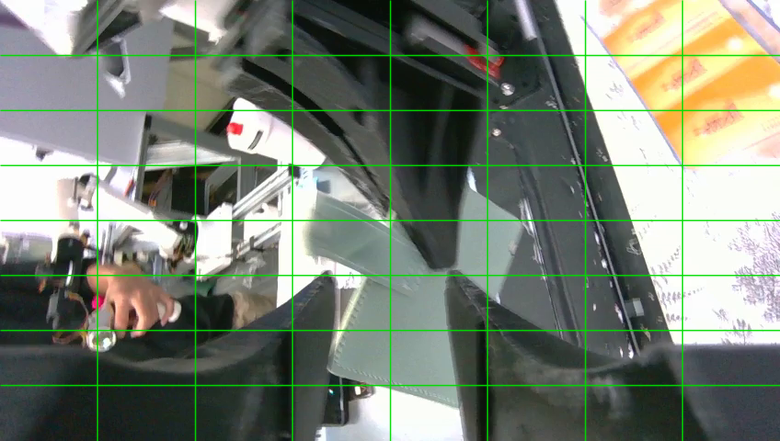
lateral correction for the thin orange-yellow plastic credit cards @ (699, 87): right
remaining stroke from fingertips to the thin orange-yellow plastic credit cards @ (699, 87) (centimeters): 23.0
